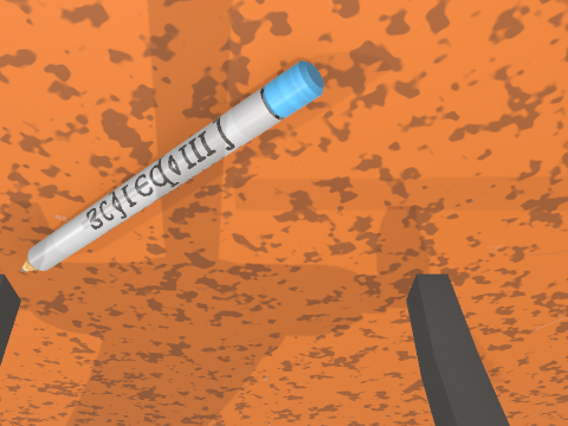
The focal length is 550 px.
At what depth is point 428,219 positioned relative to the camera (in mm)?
149

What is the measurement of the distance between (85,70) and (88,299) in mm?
94

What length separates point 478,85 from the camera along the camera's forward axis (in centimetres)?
11.5

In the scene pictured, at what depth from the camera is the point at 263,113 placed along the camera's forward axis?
0.11 m

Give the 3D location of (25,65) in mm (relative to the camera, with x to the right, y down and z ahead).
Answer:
(-51, -29, 109)

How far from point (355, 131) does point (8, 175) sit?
84mm

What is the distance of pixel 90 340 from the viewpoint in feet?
0.67

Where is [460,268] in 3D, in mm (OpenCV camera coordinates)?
(53, 17, 168)

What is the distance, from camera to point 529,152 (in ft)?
0.43

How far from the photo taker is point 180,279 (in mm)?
171

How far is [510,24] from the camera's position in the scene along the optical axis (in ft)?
0.34

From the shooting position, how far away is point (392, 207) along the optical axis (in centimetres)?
14.5

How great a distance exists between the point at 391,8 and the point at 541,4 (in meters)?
0.03

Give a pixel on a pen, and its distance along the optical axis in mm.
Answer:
(182, 163), 121 mm

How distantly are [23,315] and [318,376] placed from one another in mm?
118
